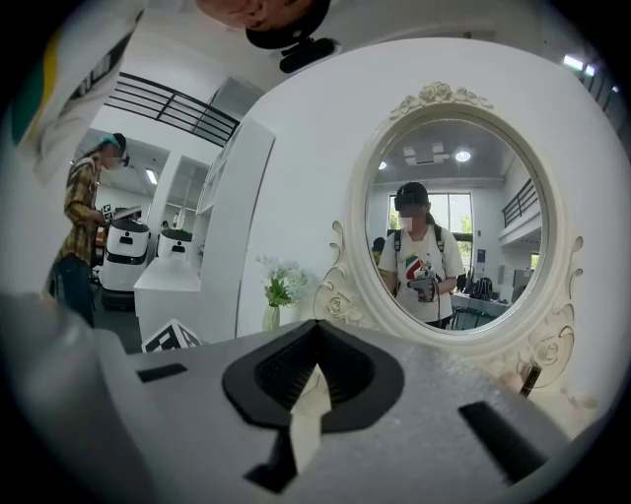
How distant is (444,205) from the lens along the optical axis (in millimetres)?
277

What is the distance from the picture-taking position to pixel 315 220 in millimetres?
504

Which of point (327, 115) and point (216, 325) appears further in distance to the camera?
point (216, 325)

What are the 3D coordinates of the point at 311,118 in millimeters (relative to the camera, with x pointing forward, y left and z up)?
(659, 38, 708)

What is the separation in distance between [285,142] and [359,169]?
684mm

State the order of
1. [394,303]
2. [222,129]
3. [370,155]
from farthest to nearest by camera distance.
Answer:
[222,129] > [370,155] > [394,303]

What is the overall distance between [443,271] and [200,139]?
11.725 feet

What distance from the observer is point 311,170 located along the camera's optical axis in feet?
1.87

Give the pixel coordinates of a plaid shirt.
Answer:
(79, 213)

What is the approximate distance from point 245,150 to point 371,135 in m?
0.81

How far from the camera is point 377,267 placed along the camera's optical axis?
0.34 metres

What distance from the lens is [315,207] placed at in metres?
0.52

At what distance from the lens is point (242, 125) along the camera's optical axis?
0.77m

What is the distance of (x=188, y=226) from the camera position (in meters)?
2.79

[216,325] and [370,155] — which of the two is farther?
[216,325]

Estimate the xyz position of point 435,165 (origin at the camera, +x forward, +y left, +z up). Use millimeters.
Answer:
(293, -301, 211)

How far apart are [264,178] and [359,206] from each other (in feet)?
2.50

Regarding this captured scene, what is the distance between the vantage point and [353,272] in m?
0.36

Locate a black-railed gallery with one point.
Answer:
(177, 107)
